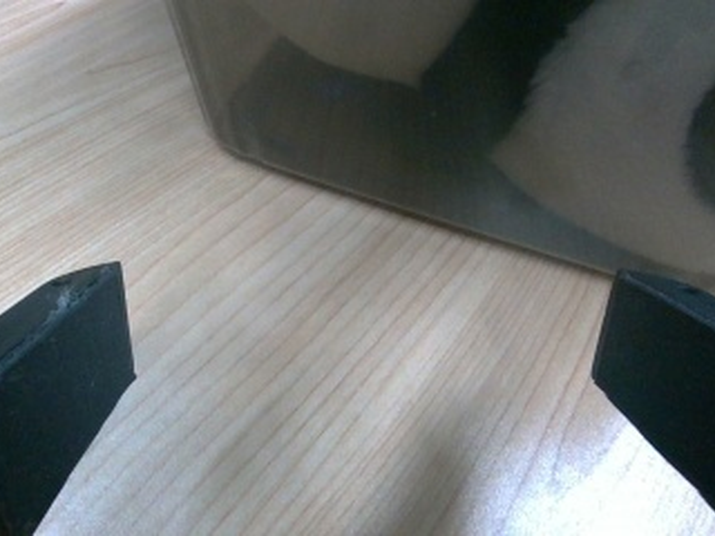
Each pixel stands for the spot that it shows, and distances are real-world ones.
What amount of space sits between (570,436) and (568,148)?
0.074 metres

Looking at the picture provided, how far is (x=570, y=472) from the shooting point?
0.127 m

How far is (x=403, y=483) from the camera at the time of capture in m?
0.121

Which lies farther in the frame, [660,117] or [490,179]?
[490,179]

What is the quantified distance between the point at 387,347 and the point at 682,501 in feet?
0.266

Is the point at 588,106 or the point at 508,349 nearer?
the point at 588,106

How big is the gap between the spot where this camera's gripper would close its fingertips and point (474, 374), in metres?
0.047

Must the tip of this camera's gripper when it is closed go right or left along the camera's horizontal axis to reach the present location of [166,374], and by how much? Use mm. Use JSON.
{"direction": "left", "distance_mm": 53}

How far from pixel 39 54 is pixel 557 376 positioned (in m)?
0.240

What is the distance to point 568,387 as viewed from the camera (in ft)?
0.459

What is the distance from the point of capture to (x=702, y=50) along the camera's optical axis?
0.096 metres

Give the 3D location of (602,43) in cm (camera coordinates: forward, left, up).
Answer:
(10.0, -4.8, 4.5)

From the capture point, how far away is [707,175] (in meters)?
0.116

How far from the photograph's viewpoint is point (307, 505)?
11.6 centimetres

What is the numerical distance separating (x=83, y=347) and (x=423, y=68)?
0.312 ft

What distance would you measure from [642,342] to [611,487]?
61 millimetres

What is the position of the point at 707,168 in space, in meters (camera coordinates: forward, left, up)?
(0.115, -0.078, 0.022)

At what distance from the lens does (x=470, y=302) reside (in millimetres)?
152

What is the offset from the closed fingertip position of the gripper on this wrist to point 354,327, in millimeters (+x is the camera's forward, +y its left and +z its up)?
(30, 1, -10)

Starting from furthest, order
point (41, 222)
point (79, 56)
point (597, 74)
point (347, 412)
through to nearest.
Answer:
point (79, 56) > point (41, 222) > point (347, 412) > point (597, 74)

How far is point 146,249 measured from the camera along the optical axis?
15.1cm

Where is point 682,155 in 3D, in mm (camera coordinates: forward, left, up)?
(114, -72, 25)

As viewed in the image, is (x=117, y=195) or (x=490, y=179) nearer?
(x=490, y=179)

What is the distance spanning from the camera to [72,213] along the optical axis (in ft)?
0.513

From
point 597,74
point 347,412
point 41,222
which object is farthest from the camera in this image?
point 41,222

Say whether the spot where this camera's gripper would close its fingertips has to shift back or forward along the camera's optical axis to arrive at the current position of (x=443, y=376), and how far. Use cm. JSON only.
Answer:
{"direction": "forward", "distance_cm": 2.4}
